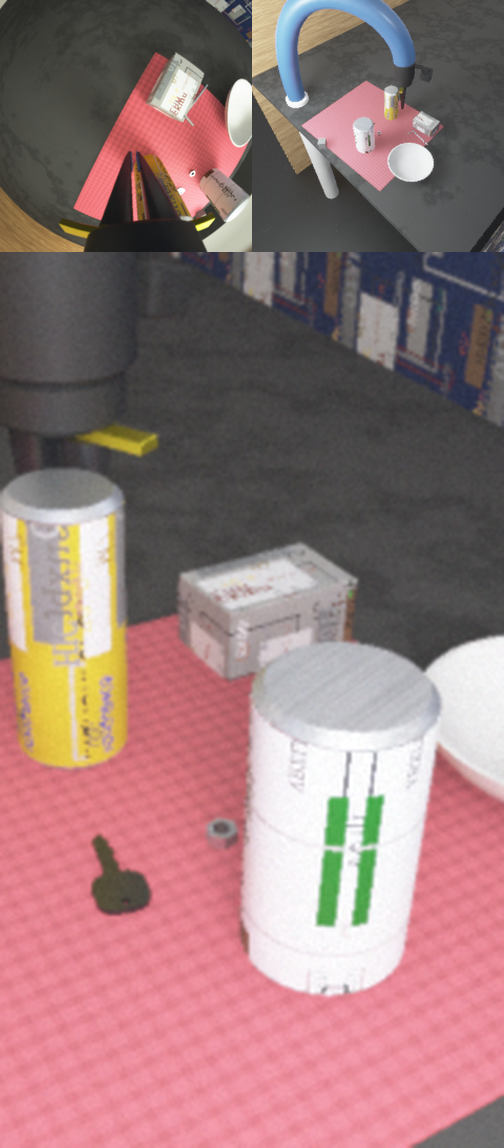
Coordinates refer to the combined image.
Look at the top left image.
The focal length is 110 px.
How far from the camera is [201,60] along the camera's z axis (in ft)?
0.508

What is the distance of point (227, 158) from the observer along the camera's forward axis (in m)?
0.191

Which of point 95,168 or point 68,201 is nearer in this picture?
point 95,168

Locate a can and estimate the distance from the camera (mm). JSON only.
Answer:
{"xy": [223, 194], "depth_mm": 119}

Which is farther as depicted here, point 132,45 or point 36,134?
point 36,134

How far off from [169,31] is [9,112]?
0.425 m

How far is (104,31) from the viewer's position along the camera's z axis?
15.1cm

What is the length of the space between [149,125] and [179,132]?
5.9cm

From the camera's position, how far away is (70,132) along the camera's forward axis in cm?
18.6

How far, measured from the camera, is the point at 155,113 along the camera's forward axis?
0.176 metres

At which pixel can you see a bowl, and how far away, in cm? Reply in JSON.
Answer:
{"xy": [241, 113], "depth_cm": 16.4}

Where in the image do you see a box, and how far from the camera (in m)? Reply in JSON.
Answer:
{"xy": [176, 88], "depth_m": 0.127}

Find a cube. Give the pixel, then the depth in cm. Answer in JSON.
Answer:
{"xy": [200, 213], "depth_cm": 21.2}

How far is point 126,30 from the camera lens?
15.0cm

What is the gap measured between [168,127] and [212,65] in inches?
6.48

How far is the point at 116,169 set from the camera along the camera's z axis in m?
0.196

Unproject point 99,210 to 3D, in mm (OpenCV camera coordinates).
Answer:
(-67, 214, 222)

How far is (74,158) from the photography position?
196mm

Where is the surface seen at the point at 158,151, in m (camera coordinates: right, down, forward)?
(0.057, 0.045, 0.188)

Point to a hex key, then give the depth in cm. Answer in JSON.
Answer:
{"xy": [195, 99], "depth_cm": 16.5}

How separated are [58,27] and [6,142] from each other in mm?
354
